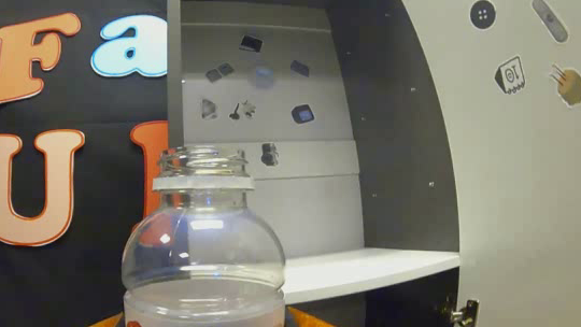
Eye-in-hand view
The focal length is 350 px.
Operator: Who's closer to the camera, the surface at x=377, y=4 or the surface at x=336, y=134?
Robot: The surface at x=377, y=4.
Operator: For this image, is the surface at x=386, y=237 less than 1 meter away from the camera?
Robot: Yes.
Operator: Could you check which is nearer to the camera, the surface at x=423, y=121 or the surface at x=2, y=95?
Robot: The surface at x=423, y=121.
Operator: Checking: how far is the surface at x=310, y=26 from my camera right now?
Robot: 0.729 meters.
Operator: Is the surface at x=190, y=266 less than 0.2 meters from the camera?
Robot: Yes.
